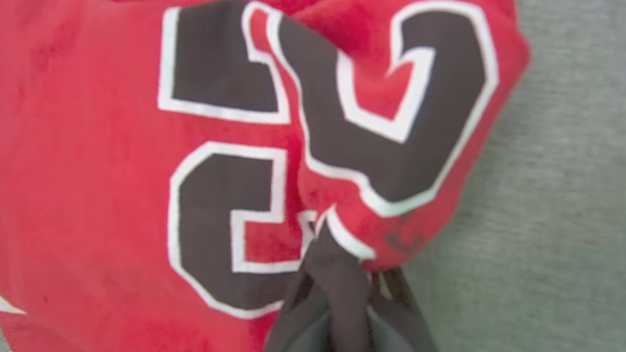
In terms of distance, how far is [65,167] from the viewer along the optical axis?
0.140m

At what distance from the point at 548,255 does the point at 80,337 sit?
16.0cm

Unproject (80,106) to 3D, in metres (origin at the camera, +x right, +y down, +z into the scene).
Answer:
(-0.072, -0.021, 0.136)

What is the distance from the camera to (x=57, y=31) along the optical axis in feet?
0.470

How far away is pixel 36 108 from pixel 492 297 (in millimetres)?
161

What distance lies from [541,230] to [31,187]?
166mm

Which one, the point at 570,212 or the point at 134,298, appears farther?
the point at 134,298

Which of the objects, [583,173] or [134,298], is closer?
[583,173]

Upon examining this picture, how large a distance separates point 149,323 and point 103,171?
0.051 m

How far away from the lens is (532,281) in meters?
0.115

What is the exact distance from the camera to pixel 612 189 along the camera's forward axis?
0.358 ft

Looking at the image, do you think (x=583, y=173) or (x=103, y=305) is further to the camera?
(x=103, y=305)

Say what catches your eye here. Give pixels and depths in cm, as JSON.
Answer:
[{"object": "garment", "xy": [82, 166], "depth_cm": 13.6}]

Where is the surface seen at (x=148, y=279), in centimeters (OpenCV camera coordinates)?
(-5.0, 3.2, 12.7)

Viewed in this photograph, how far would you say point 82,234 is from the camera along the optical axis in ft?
0.444

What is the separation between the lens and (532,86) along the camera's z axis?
0.119 m

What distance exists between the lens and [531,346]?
114mm

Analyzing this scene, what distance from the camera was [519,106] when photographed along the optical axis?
0.120 meters
